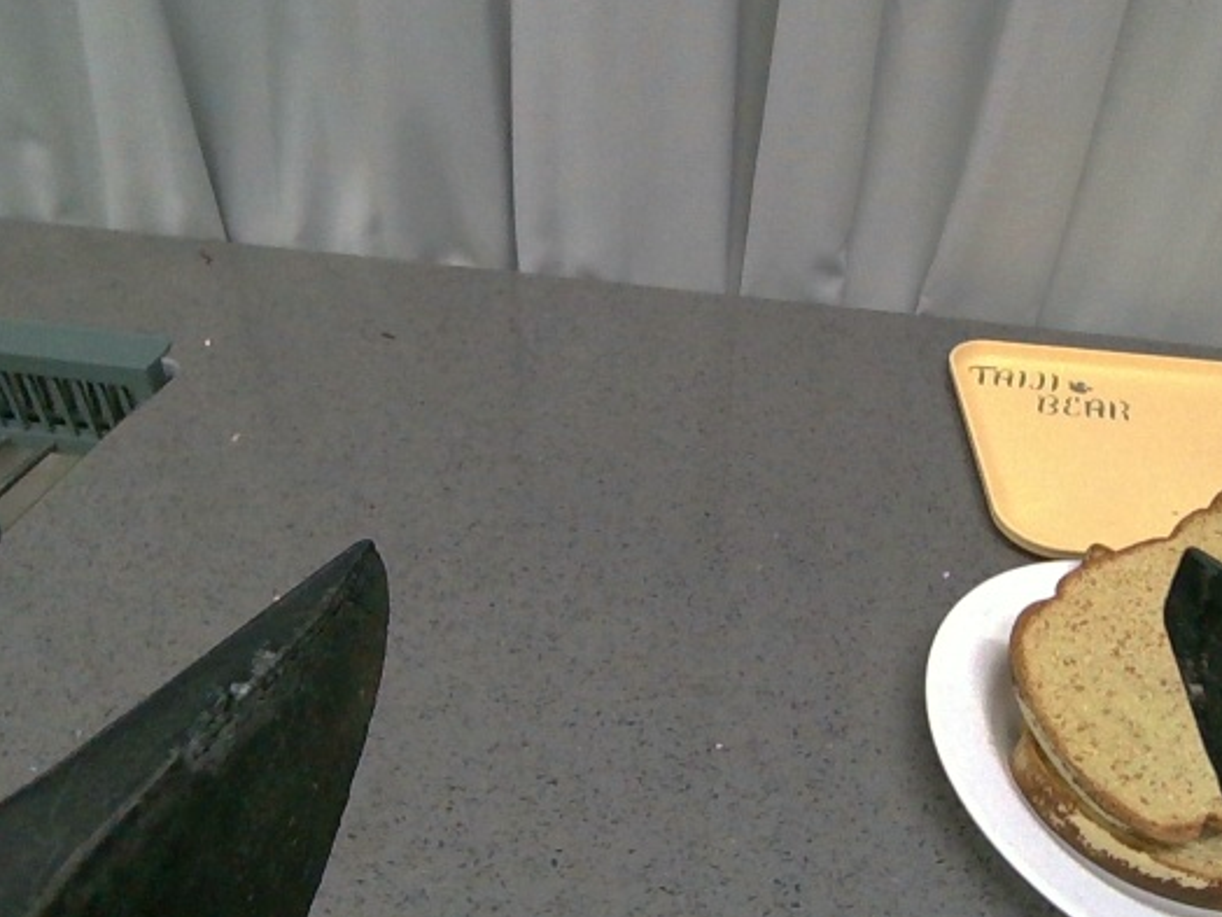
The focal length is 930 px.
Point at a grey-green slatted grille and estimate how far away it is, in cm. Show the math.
Position in the image: (45, 381)
Opposite edges: (44, 443), (58, 325)
Span in the image = √((58 - 44)² + (443 - 325)²) = 119 px
True span ≈ 8.7 cm
Depth = focal length × true span / span in the image = 930 × 8.7 / 119 = 68.0 cm
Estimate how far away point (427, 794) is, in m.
0.37
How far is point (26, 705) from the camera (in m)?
0.40
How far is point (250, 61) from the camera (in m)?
0.71
